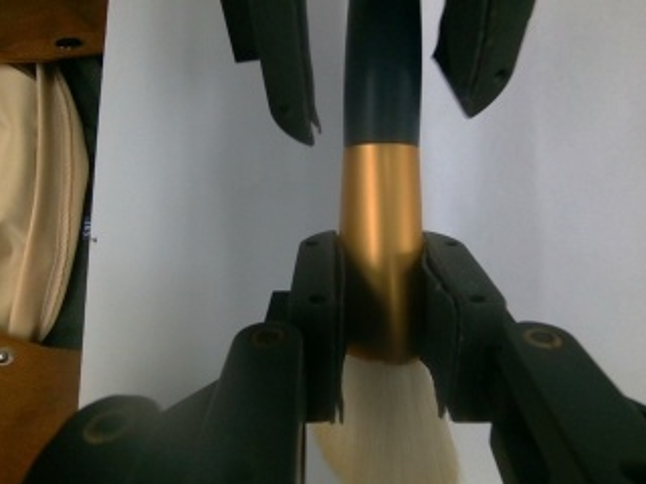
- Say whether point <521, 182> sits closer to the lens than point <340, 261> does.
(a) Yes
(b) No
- b
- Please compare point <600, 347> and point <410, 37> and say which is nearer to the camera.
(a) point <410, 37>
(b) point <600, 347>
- a
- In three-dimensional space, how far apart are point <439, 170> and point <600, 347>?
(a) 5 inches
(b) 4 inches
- b
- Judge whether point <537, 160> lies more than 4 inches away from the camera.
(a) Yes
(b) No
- a
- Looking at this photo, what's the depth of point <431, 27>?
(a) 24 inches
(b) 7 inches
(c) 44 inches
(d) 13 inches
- b
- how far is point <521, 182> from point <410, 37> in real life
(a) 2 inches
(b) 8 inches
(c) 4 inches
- c
